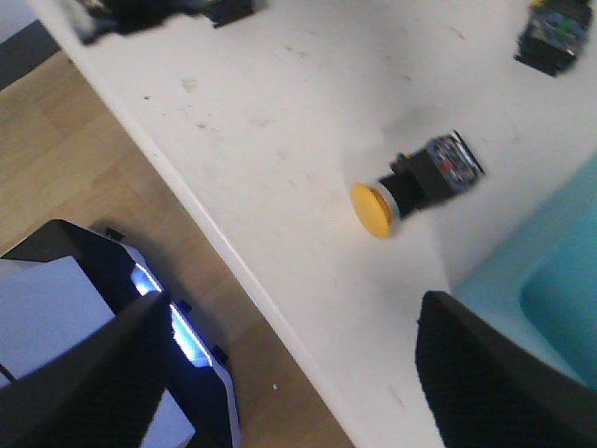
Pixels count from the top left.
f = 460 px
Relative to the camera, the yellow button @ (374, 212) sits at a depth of 28.8 centimeters.
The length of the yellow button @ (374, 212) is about 4.0 centimeters.
